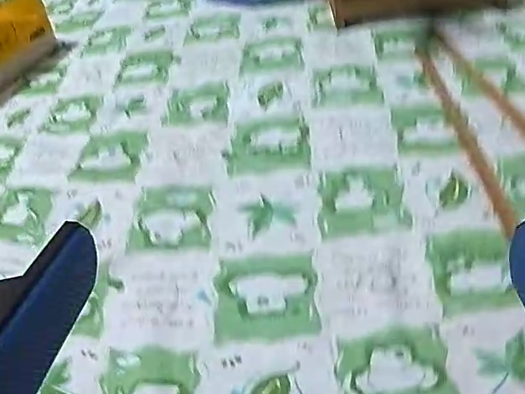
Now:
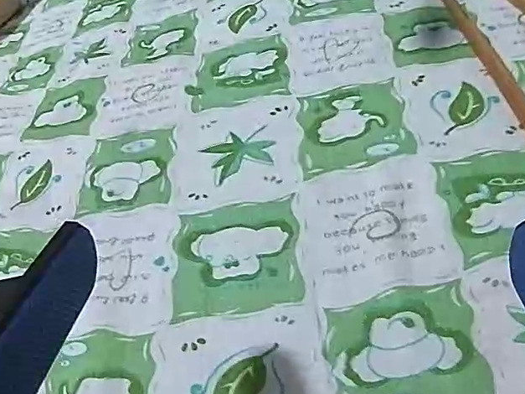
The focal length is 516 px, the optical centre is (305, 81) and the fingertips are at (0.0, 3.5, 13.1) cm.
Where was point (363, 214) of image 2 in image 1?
[367, 271]
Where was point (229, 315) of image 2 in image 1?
[261, 341]
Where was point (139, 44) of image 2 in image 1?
[177, 106]
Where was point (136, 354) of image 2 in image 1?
[183, 367]
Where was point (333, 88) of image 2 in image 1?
[347, 167]
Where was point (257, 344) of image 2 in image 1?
[283, 364]
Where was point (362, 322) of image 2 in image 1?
[365, 351]
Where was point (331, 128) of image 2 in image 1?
[345, 200]
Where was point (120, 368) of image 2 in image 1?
[171, 377]
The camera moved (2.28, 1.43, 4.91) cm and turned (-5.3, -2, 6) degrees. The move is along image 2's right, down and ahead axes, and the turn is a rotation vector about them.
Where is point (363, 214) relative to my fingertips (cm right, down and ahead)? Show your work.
Same point in image 1: (367, 271)
Lens distortion: too large to triangulate
Depth by eye ≈ 16.7 cm
Right of the camera = (x - centre x) × depth / focal length = (363 - 305) × 16.7 / 516 = 1.9 cm
Down from the camera = (y - centre y) × depth / focal length = (214 - 81) × 16.7 / 516 = 4.3 cm
Offset = (right, down, depth) - fingertips = (1.9, 4.3, 16.7) - (0.0, 3.5, 13.1) = (1.9, 0.8, 3.6) cm
If I closed now, would that point be between the fingertips? no
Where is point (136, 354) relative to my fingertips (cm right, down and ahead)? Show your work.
Same point in image 1: (183, 367)
Lens distortion: too large to triangulate
Depth by eye ≈ 13.9 cm
Right of the camera ≈ -5.3 cm
Down from the camera ≈ 8.5 cm
Offset = (right, down, depth) - fingertips = (-5.3, 8.5, 13.9) - (0.0, 3.5, 13.1) = (-5.3, 5.0, 0.8) cm
If I closed now, would that point be between the fingertips? no
